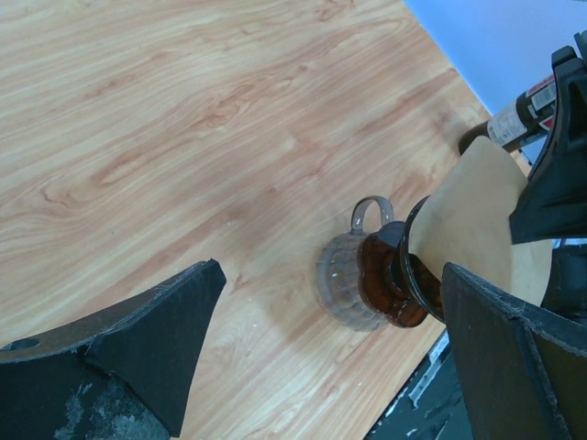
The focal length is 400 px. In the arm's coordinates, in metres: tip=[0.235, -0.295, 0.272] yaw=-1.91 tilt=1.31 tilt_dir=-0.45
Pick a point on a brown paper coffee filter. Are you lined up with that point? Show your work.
Brown paper coffee filter: pixel (459, 233)
Where the gripper would land if lowered straight down: (215, 339)
Error right in the picture ≈ 0.117 m
Error up in the picture ≈ 0.054 m
Picture right, in the arm's axes = (cos(yaw), sin(yaw)) = (cos(-1.91), sin(-1.91)) = (-0.333, -0.943)
Picture up, in the arm's axes = (-sin(yaw), cos(yaw)) = (0.943, -0.333)
Move = error right × picture right + error up × picture up = 0.117 × (-0.333, -0.943) + 0.054 × (0.943, -0.333) = (0.012, -0.128) m
New position = tip + move = (0.235, -0.295) + (0.012, -0.128) = (0.247, -0.423) m
Distance to move = √(0.012² + (-0.128)²) = 0.129 m
Lined up (within 0.02 m)? 0.129 ≥ 0.02, so no
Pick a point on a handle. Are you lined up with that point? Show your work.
Handle: pixel (386, 208)
Where the gripper would land if lowered straight down: (215, 339)
Error right in the picture ≈ 0.139 m
Error up in the picture ≈ 0.126 m
Picture right, in the arm's axes = (cos(yaw), sin(yaw)) = (cos(-1.91), sin(-1.91)) = (-0.333, -0.943)
Picture up, in the arm's axes = (-sin(yaw), cos(yaw)) = (0.943, -0.333)
Move = error right × picture right + error up × picture up = 0.139 × (-0.333, -0.943) + 0.126 × (0.943, -0.333) = (0.073, -0.173) m
New position = tip + move = (0.235, -0.295) + (0.073, -0.173) = (0.308, -0.468) m
Distance to move = √(0.073² + (-0.173)²) = 0.188 m
Lined up (within 0.02 m)? 0.188 ≥ 0.02, so no
